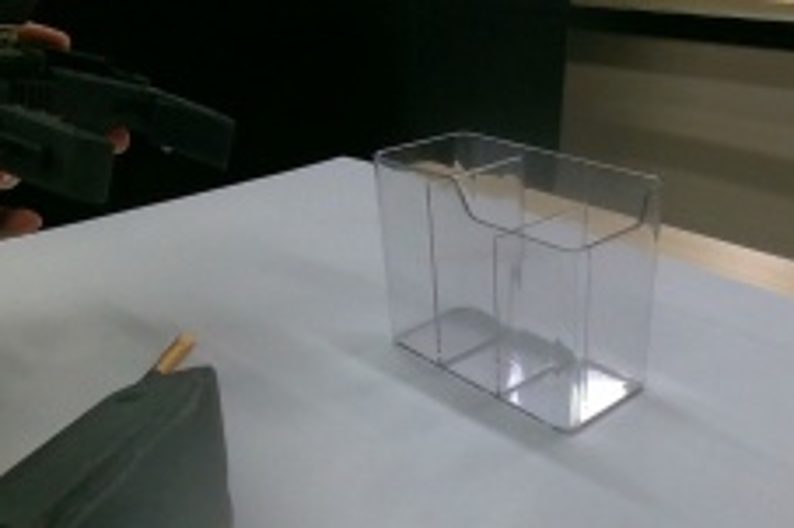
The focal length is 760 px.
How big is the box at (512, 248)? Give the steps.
Actual size ≈ 12.3 cm
Edges: (499, 398), (522, 144)
Apparent size = √((522 - 499)² + (398 - 144)²) = 255 px
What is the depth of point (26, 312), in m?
0.44
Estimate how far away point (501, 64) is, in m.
1.31
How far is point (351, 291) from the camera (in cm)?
45.9
